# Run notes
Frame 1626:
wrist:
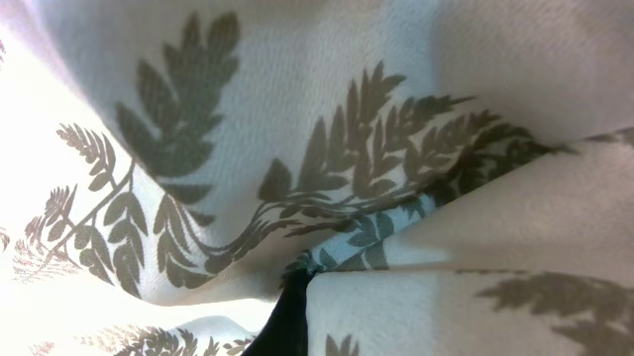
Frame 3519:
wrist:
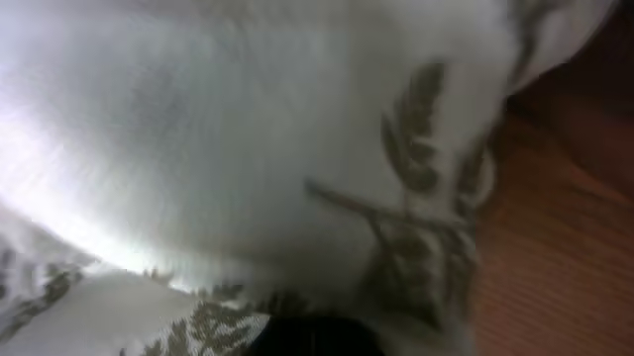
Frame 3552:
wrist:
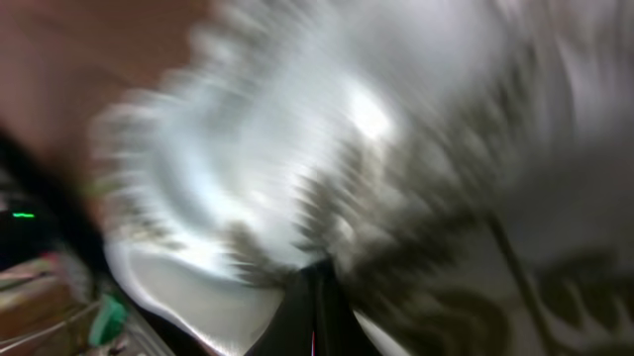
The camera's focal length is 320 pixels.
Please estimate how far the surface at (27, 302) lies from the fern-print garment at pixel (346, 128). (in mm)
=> around 387 millimeters
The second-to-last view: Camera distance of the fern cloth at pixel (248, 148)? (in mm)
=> around 109 millimeters
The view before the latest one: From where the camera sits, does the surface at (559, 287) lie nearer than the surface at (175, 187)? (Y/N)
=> N
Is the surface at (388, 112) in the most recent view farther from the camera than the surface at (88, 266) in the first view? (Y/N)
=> Y
